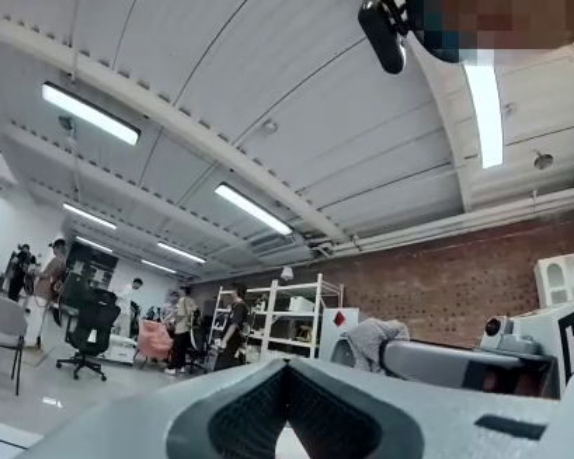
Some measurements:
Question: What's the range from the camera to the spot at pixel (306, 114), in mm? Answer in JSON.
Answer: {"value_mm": 1942}

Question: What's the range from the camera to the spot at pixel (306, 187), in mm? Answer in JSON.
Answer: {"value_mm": 2906}

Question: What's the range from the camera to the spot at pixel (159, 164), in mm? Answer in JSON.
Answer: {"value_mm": 2811}

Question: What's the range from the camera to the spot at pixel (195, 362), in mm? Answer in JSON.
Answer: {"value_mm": 4105}

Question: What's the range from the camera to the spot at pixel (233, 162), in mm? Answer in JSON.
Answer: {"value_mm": 2351}

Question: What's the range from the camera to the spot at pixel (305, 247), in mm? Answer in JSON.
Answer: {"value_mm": 3843}

